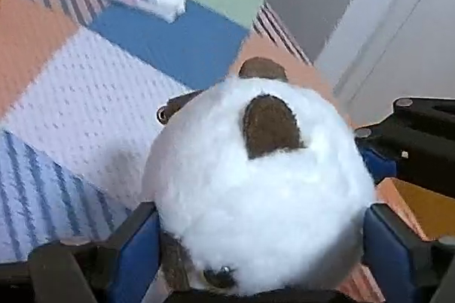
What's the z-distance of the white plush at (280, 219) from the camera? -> ~145 millimeters
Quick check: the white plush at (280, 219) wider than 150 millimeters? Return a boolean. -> false
